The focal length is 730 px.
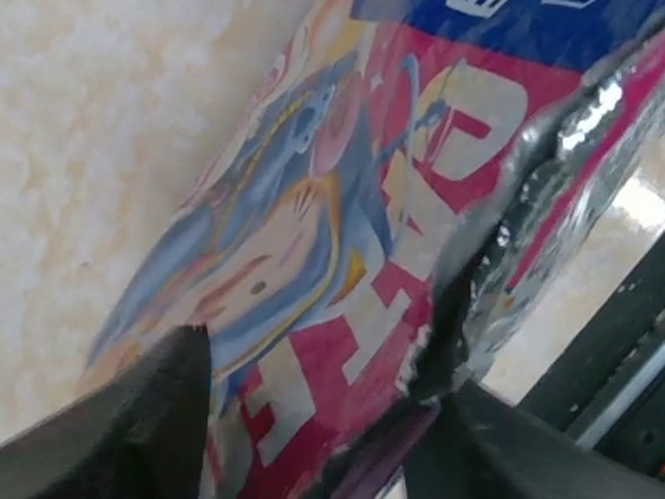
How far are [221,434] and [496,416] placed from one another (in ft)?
0.205

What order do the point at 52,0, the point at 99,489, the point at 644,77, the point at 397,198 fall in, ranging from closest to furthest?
the point at 99,489
the point at 644,77
the point at 397,198
the point at 52,0

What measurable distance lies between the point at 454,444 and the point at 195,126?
341 mm

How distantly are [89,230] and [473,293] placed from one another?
35.2 cm

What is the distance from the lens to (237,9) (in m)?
0.396

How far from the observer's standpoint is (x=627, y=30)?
109 millimetres

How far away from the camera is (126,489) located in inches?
3.38

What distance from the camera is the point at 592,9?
116 mm

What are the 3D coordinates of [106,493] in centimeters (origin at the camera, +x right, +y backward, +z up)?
(-2.4, -7.8, -2.6)

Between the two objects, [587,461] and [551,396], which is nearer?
[587,461]

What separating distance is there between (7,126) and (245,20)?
0.499ft

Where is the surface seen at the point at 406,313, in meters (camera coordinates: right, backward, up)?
(0.011, -0.113, -0.010)

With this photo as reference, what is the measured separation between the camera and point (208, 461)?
13.9 cm

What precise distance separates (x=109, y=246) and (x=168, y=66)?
11.0 cm

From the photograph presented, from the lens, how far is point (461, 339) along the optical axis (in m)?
0.109

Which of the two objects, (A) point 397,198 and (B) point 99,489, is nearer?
(B) point 99,489

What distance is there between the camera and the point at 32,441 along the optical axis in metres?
0.087

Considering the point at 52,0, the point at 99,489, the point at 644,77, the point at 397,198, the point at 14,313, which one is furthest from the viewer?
the point at 14,313

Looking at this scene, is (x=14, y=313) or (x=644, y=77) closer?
(x=644, y=77)

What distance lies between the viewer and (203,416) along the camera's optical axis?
140mm

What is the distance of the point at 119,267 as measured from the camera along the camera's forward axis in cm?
42.2

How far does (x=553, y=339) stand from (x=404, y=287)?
318 millimetres

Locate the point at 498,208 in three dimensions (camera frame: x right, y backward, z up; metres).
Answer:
(0.025, -0.108, 0.006)
